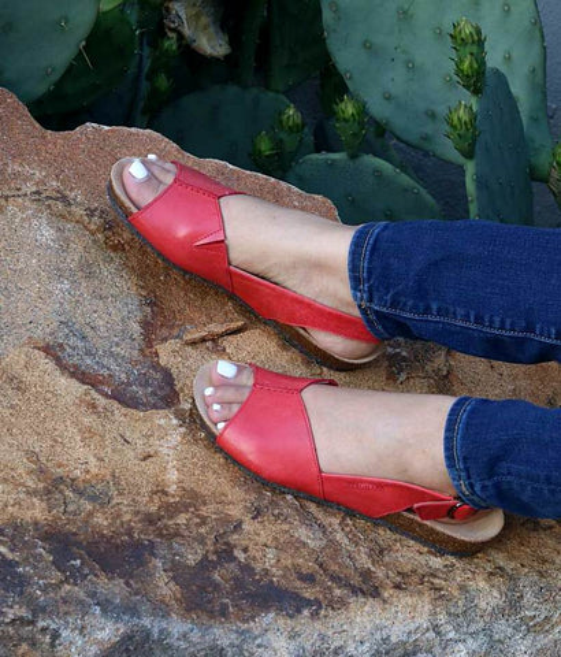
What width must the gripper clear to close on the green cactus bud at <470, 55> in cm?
~3 centimeters
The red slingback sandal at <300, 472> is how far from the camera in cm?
~129 centimeters
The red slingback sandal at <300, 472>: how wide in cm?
~9 centimeters
